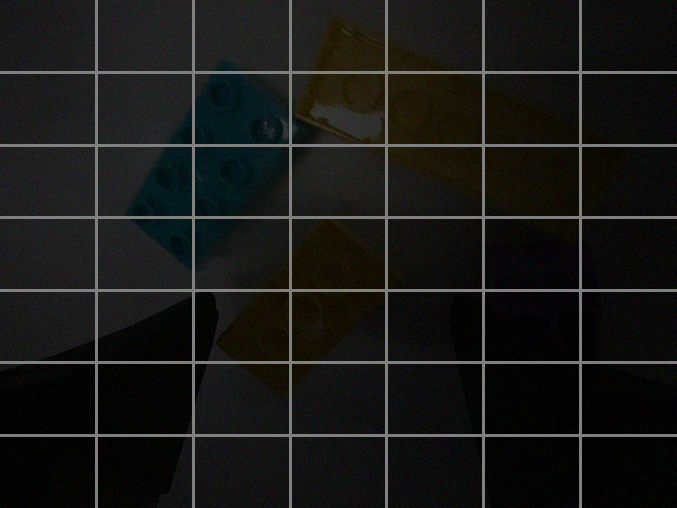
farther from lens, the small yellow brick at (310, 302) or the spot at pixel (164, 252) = The spot at pixel (164, 252).
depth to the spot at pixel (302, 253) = 5.2 inches.
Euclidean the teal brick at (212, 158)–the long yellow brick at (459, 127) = 3.1 inches.
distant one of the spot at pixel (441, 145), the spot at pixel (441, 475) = The spot at pixel (441, 475).
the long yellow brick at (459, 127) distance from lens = 4.9 inches.
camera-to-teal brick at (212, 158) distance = 5.2 inches.
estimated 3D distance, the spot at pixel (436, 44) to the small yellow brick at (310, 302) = 3.6 inches.
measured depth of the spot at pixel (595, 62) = 4.9 inches.
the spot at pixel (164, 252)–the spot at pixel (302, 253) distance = 2.6 inches.
